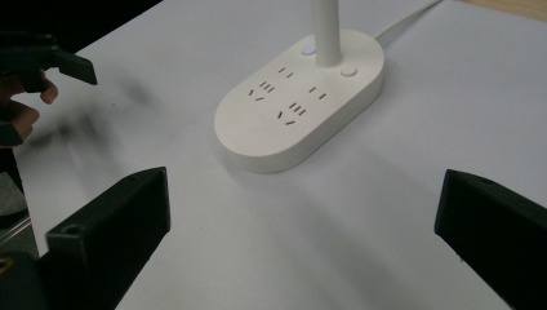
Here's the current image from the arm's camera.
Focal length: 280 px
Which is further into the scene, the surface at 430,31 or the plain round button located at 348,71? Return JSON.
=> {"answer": "surface at 430,31"}
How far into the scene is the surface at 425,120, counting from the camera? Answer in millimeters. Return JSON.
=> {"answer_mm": 242}
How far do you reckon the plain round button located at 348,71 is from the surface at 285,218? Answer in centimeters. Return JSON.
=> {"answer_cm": 14.0}
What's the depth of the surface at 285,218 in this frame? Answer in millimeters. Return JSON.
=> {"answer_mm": 225}
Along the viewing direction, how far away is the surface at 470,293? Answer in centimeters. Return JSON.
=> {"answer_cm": 17.1}
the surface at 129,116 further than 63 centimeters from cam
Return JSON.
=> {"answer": false}
